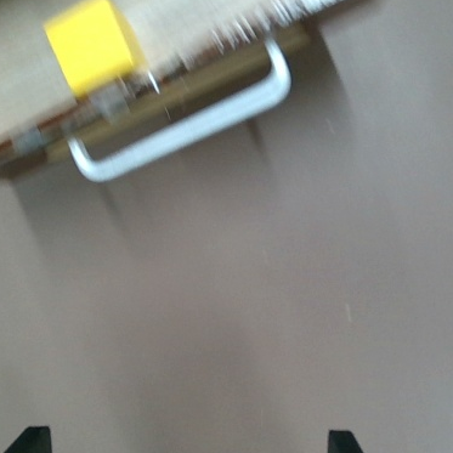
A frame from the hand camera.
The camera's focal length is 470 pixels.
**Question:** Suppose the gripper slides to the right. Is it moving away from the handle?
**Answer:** no

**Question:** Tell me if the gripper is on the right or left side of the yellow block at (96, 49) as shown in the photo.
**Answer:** right

